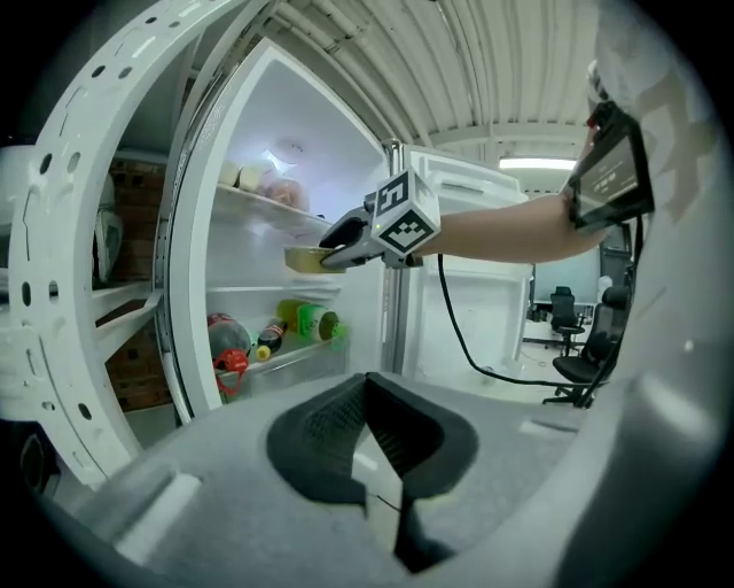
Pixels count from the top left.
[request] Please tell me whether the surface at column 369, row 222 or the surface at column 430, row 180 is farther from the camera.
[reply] The surface at column 430, row 180.
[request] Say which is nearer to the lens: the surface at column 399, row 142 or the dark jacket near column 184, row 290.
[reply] The camera can't see the dark jacket from here.
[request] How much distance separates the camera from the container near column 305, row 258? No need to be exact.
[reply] Approximately 285 millimetres.
